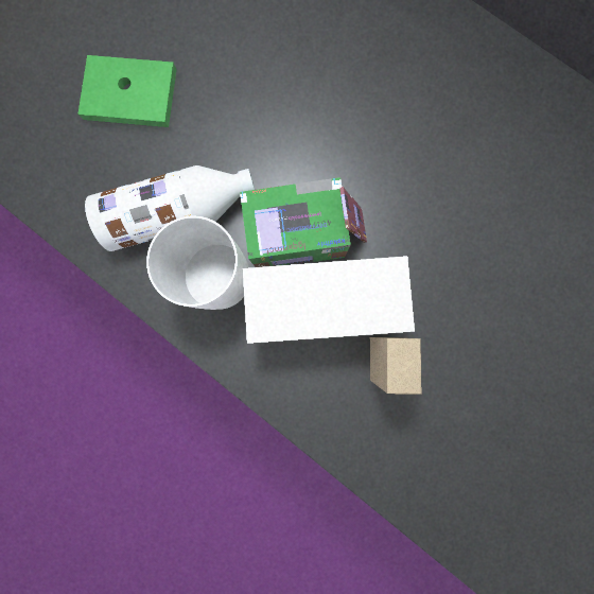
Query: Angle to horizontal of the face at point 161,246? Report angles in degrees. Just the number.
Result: 90
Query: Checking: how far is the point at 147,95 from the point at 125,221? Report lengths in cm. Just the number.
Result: 18.2
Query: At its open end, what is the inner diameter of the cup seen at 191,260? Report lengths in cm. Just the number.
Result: 8.4
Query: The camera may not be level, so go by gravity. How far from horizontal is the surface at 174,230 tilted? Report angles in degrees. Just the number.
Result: 89
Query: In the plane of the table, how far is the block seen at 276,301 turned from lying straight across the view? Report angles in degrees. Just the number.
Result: 4
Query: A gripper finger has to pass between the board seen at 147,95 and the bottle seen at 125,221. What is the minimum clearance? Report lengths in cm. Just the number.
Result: 8.1
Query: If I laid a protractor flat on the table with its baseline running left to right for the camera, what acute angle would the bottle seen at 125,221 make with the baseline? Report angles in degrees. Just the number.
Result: 16
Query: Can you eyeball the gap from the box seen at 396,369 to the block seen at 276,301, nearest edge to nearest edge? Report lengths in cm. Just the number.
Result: 0.4
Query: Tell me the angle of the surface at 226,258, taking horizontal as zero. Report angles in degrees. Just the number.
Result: 0
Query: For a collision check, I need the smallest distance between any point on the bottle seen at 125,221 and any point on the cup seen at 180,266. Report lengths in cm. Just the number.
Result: 1.7
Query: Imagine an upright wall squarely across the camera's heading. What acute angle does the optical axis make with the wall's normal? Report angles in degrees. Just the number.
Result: 85
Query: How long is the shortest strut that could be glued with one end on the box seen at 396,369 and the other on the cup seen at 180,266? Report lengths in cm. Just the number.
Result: 15.7
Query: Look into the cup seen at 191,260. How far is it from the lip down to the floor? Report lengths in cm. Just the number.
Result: 10.9
